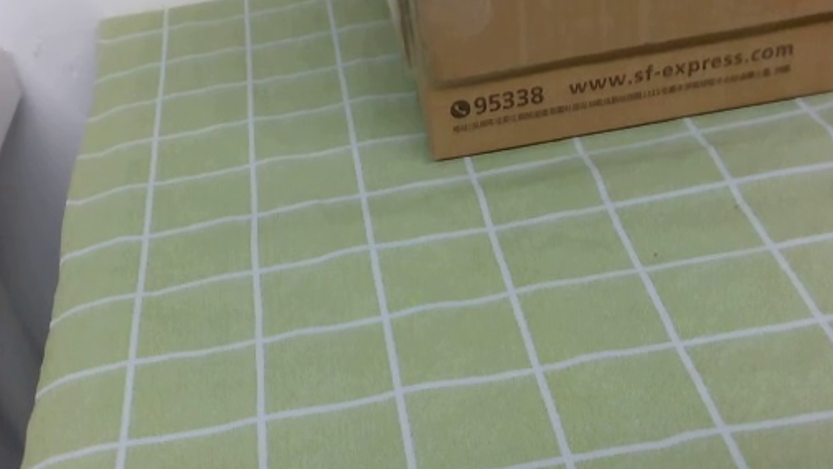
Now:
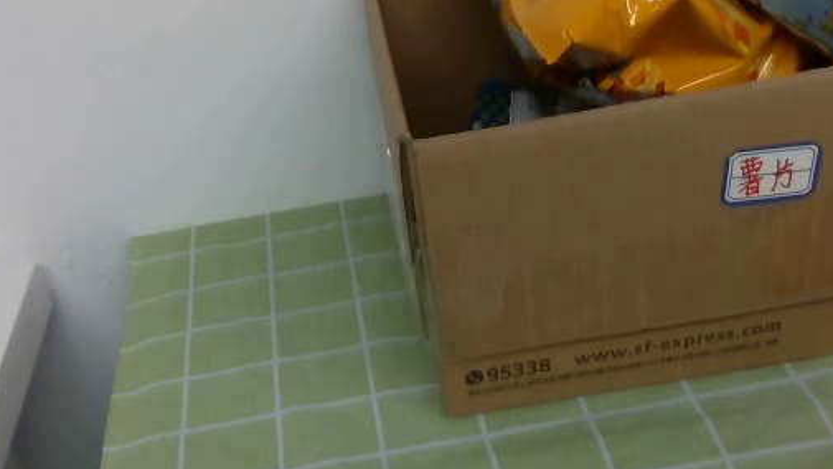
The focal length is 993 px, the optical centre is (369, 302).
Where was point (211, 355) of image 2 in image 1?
[183, 118]
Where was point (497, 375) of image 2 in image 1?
[485, 107]
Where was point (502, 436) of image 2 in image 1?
[489, 175]
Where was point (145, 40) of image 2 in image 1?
out of view
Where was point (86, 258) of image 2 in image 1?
[54, 43]
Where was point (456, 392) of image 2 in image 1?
[440, 126]
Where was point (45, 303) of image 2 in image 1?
[11, 93]
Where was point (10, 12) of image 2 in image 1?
out of view
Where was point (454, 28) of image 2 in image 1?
out of view
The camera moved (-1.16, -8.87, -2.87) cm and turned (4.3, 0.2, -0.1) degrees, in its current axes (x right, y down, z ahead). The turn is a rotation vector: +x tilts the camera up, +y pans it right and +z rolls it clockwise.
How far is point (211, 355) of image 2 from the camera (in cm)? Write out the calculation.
Same point in image 1: (183, 118)
Lens distortion: small
Corrected for the turn = (183, 118) rotated by (-4.3, -0.2, 0.1) degrees = (182, 194)
Disparity in y = 194 - 355 = -161 px
Pixels from centre = 194 - 302 = -108 px
Depth = (focal length * move down - pixels from centre * move ahead) / disparity = (993 * (-8.87) - (-108) * (-2.87)) / (-161) = (-8807.91 - 309.96) / (-161) = -9117.87 / (-161) = 56.6 cm
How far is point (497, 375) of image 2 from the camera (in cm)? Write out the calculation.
Same point in image 1: (485, 107)
Lens distortion: small
Corrected for the turn = (485, 107) rotated by (-4.3, -0.2, 0.1) degrees = (480, 184)
Disparity in y = 184 - 375 = -191 px
Pixels from centre = 184 - 302 = -118 px
Depth = (focal length * move down - pixels from centre * move ahead) / disparity = (993 * (-8.87) - (-118) * (-2.87)) / (-191) = (-8807.91 - 338.66) / (-191) = -9146.57 / (-191) = 47.9 cm
